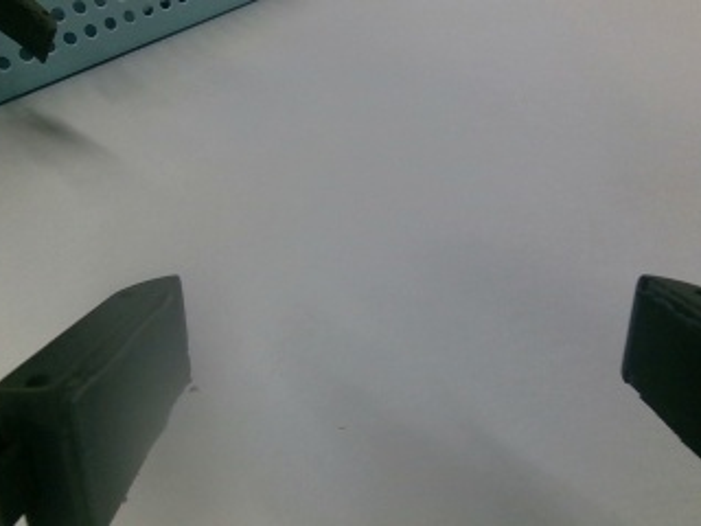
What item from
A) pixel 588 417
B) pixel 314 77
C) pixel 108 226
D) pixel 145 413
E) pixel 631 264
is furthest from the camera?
pixel 314 77

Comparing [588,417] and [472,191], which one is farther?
[472,191]

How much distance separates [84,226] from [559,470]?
21.7 centimetres

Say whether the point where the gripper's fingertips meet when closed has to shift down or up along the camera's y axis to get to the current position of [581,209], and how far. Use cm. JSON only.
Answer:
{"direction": "up", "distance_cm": 2.9}

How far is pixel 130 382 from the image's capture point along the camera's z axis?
0.07m

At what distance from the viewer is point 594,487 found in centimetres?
12.4

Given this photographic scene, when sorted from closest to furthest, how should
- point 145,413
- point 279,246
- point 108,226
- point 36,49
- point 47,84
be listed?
point 145,413, point 279,246, point 108,226, point 36,49, point 47,84

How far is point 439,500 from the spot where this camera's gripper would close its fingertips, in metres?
0.06

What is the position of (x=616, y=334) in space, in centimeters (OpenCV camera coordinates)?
(8.7, 2.3, 15.4)

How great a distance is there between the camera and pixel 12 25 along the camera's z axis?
249 mm

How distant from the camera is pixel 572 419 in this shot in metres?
0.14

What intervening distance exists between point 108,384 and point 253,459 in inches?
3.52

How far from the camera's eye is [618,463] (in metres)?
0.13

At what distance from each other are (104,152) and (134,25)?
0.14m

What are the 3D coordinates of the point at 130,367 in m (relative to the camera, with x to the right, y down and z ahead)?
(-0.031, 0.014, 0.067)

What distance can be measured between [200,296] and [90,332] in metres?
0.12

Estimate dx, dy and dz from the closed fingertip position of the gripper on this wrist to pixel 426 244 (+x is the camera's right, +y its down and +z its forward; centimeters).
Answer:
(1.9, -1.4, 7.9)

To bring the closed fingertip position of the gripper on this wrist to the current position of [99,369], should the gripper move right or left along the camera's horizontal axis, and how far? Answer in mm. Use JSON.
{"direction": "left", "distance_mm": 43}

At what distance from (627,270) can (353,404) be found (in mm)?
111

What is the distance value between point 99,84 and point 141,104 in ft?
0.17

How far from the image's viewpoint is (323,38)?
341 millimetres

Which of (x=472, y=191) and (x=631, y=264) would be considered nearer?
(x=631, y=264)

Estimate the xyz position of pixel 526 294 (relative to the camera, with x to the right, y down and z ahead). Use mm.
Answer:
(63, 11, 169)

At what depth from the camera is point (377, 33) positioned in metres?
0.34

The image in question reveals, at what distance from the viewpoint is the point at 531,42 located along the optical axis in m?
0.30

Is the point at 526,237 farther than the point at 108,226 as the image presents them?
No

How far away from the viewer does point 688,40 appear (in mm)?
282
